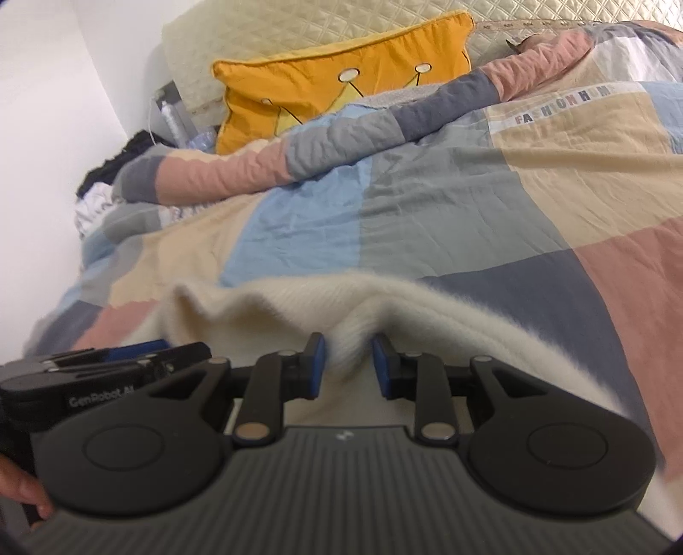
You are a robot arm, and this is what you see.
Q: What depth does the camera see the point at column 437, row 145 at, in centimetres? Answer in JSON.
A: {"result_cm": 39.9}
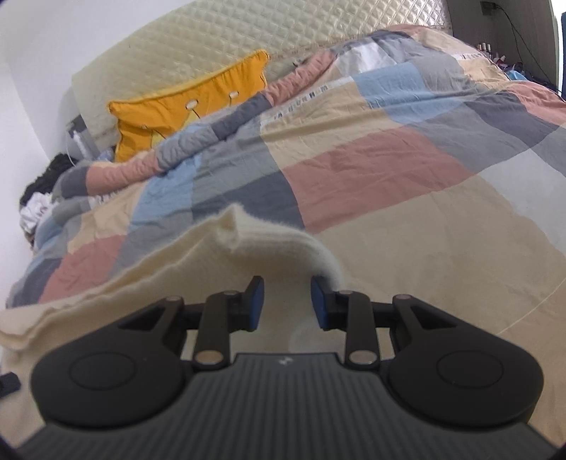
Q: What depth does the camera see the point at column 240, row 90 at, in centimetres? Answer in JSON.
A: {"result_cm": 78.7}
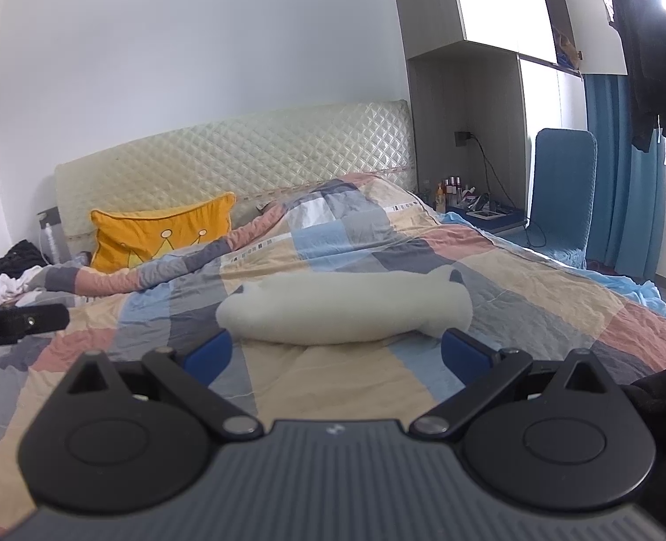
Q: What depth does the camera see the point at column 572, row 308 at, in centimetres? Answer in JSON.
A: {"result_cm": 50.4}
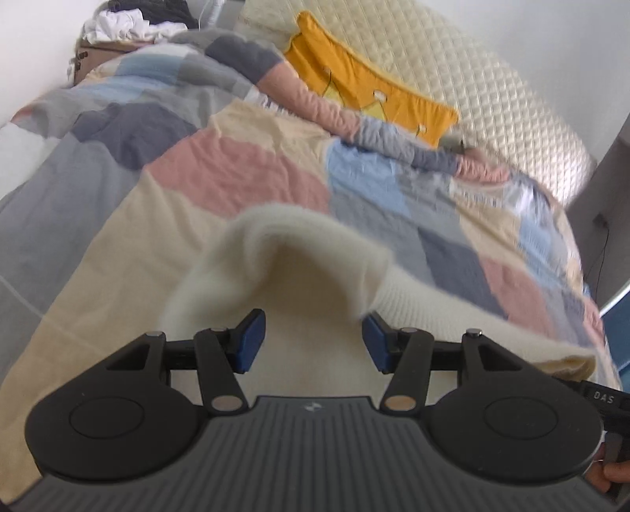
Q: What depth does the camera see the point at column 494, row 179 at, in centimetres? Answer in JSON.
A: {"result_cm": 79.5}
